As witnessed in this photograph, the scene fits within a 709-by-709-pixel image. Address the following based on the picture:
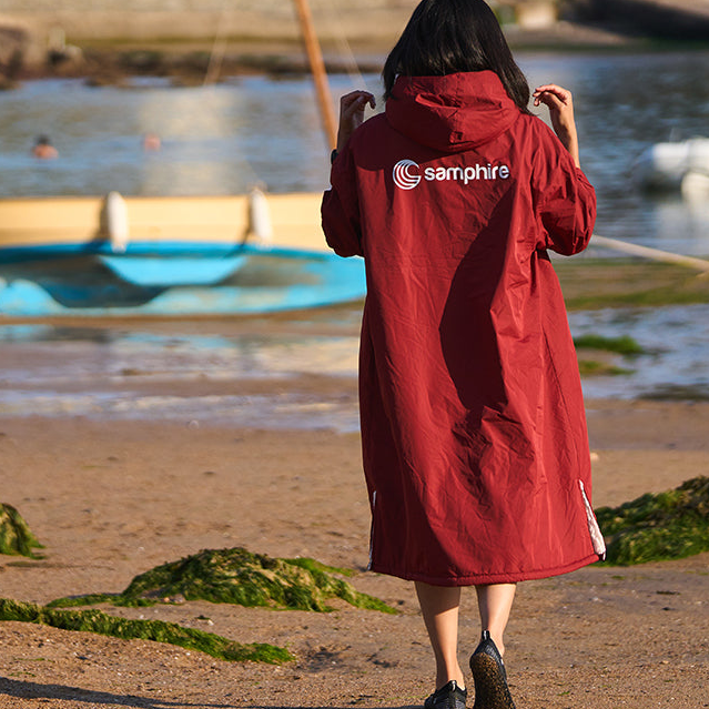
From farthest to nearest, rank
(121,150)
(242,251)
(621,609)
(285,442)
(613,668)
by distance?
(121,150) > (242,251) > (285,442) > (621,609) > (613,668)

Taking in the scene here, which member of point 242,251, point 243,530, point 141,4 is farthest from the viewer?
point 141,4

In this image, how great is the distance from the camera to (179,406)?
11.0 metres

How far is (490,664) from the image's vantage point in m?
3.88

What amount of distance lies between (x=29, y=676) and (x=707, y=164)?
2429 cm

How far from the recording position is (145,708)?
427 cm

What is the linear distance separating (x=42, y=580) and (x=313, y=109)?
4194 cm

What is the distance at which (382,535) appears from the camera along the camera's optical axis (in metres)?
3.92

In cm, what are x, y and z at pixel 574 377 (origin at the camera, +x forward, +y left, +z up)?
(397, -53, -6)

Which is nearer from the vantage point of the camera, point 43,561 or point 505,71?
point 505,71

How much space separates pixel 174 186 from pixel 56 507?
21652mm

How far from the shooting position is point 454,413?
3.85 meters

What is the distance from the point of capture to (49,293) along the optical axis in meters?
14.9

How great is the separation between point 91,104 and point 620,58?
30418 millimetres

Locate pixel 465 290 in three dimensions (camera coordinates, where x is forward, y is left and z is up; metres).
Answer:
(3.86, -0.26, 0.15)

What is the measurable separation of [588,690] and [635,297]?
488 inches

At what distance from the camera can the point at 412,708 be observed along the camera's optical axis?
425cm

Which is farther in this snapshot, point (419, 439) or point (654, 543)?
point (654, 543)

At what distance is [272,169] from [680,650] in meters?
26.7

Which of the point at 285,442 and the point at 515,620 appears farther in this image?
the point at 285,442

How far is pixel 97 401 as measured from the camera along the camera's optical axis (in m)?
11.2

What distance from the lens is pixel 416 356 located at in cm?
385

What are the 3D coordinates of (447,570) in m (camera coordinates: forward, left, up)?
(3.82, -0.22, -0.50)
